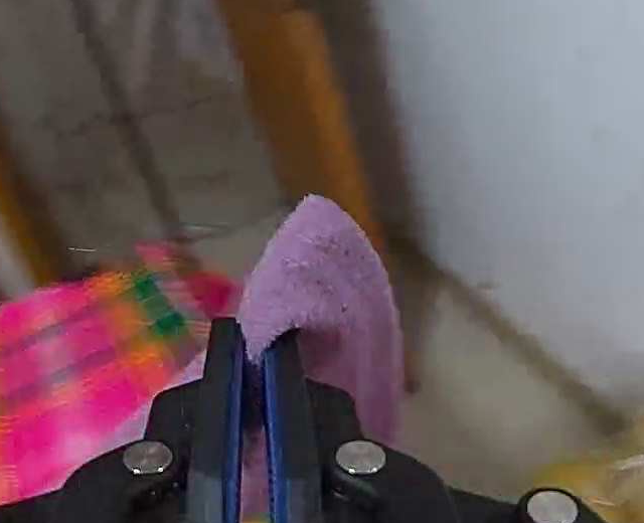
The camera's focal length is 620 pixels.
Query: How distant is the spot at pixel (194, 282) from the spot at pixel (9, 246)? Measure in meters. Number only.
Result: 1.34
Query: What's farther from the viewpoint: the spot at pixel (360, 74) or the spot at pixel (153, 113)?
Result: spot at pixel (153, 113)
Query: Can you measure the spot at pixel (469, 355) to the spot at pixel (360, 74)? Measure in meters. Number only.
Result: 0.72
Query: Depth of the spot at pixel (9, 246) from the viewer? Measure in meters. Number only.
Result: 1.63
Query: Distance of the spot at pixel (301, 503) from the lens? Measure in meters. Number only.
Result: 0.08
